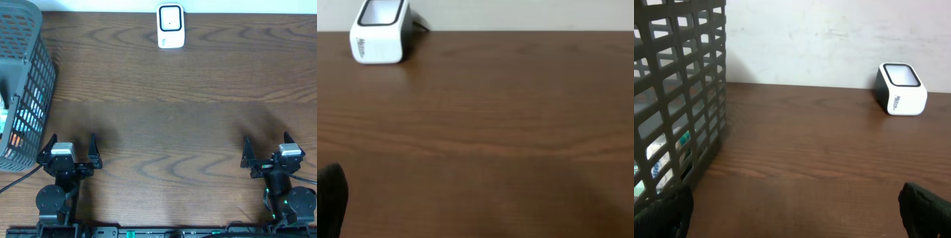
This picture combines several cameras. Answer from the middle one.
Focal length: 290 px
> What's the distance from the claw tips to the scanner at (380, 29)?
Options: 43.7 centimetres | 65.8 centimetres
43.7 centimetres
